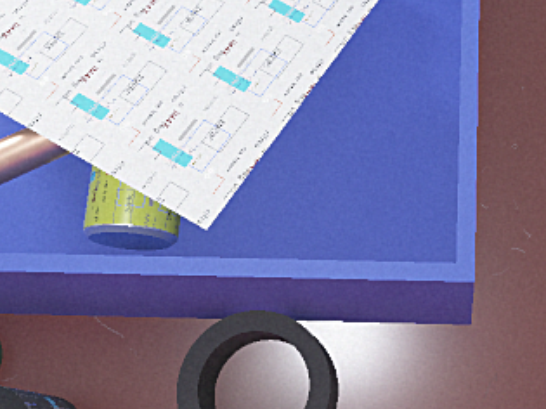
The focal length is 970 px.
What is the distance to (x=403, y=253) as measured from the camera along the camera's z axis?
2.386 feet

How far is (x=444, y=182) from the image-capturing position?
736 mm

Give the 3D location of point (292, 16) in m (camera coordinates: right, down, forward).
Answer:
(0.013, -0.127, 0.660)

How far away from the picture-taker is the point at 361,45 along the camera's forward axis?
77.8 centimetres

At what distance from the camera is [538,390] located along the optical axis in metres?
0.685

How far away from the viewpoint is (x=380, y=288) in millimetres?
583

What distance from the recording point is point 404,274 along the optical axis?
0.554m

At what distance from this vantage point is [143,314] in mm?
741

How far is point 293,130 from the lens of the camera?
2.523 feet

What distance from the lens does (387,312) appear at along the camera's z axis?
67.2 centimetres
